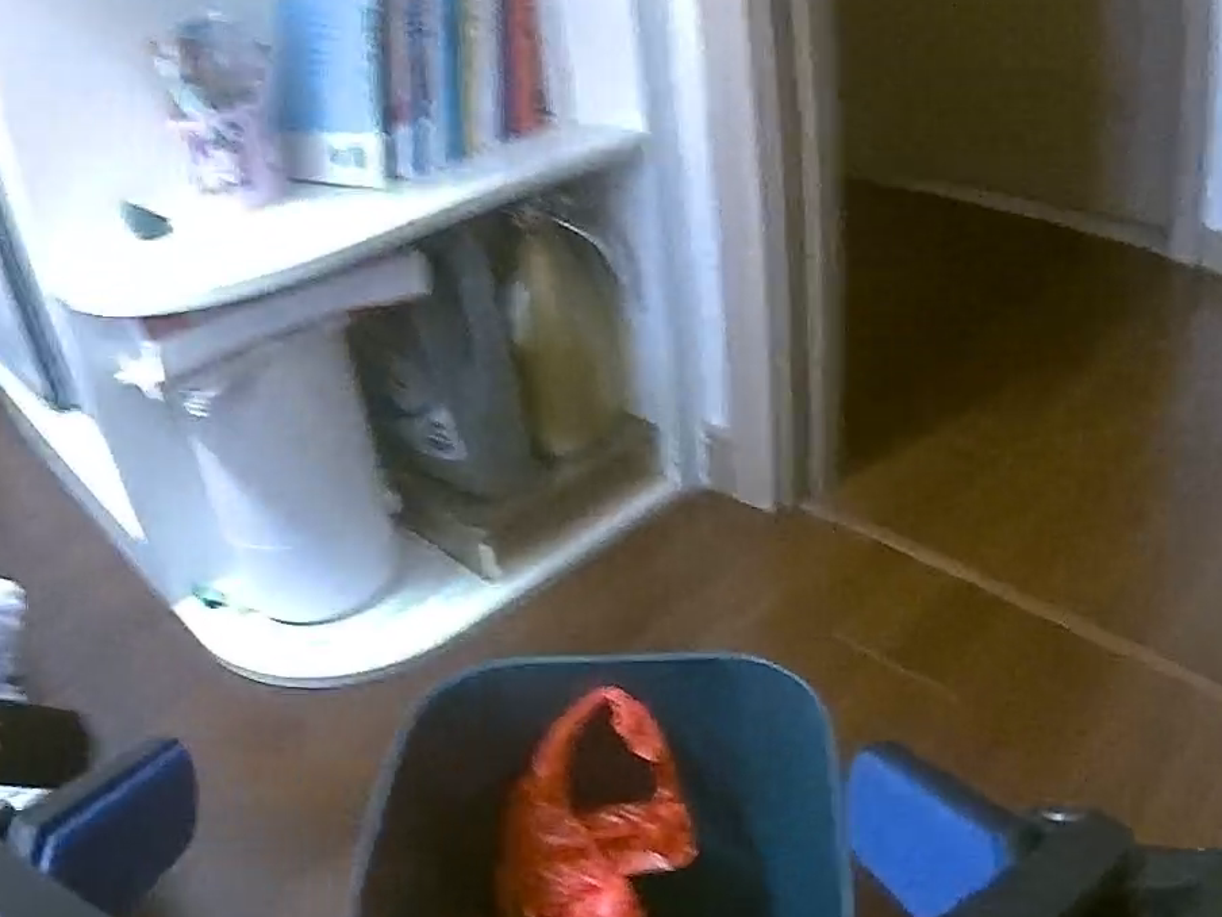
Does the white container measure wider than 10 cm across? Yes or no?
yes
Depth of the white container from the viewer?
124 cm
